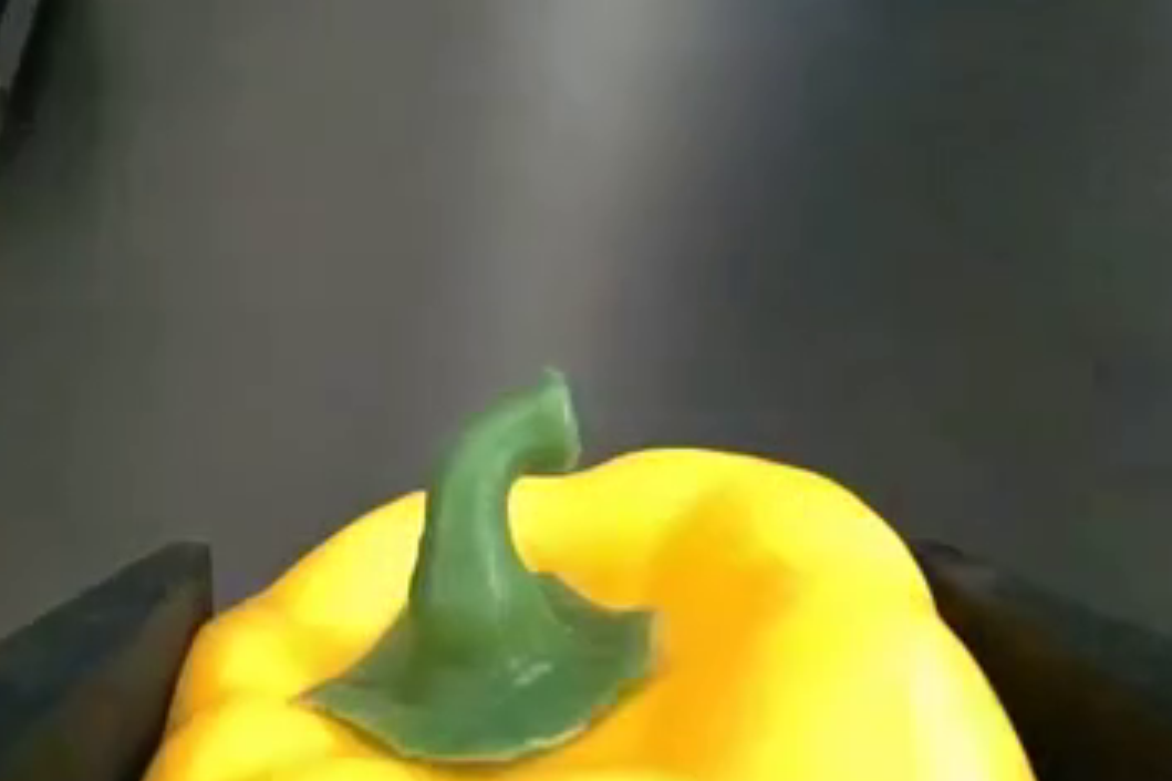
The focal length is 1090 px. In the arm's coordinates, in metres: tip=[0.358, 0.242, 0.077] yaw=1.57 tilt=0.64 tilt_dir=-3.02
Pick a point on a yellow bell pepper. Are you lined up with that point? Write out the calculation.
Yellow bell pepper: at (592, 739)
Where the gripper would land if lowered vertically: (586, 611)
Error right in the image ≈ 0.000 m
Error up in the image ≈ -0.012 m
Image right, in the arm's axes = (cos(yaw), sin(yaw)) = (cos(1.57), sin(1.57)) = (0.001, 1.000)
Image up, in the arm's axes = (-sin(yaw), cos(yaw)) = (-1.000, 0.001)
Move = error right × image right + error up × image up = 0.000 × (0.001, 1.000) + (-0.012) × (-1.000, 0.001) = (0.012, 0.000) m
Target = tip + move = (0.358, 0.242) + (0.012, 0.000) = (0.370, 0.242) m
Distance to move = √(0.012² + 0.000²) = 0.012 m
Lined up (within 0.02 m)? 0.012 < 0.02, so yes
